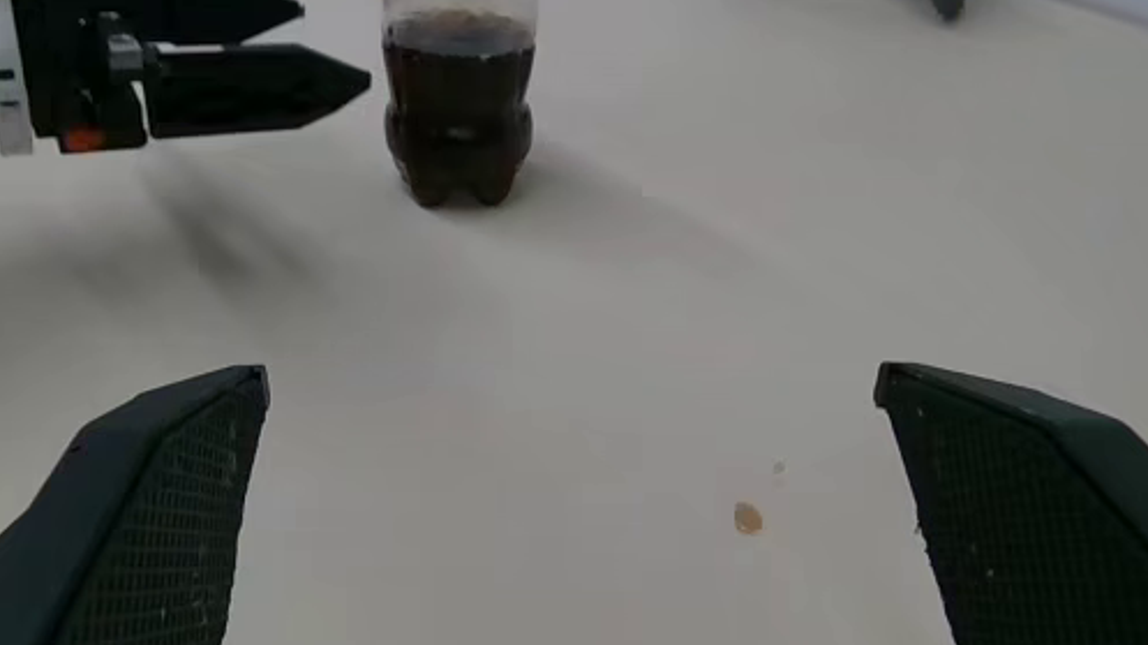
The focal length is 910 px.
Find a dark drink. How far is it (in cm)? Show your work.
Pixel: (456, 63)
Edges: (458, 12), (458, 188)
Apparent span = 188 - 12 = 176 px
Real span ≈ 7.0 cm
Distance = focal length * real span / apparent span = 910 * 7.0 / 176 = 36.2 cm
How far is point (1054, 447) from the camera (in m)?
0.07
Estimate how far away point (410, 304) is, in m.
0.32
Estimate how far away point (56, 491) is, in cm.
7.2
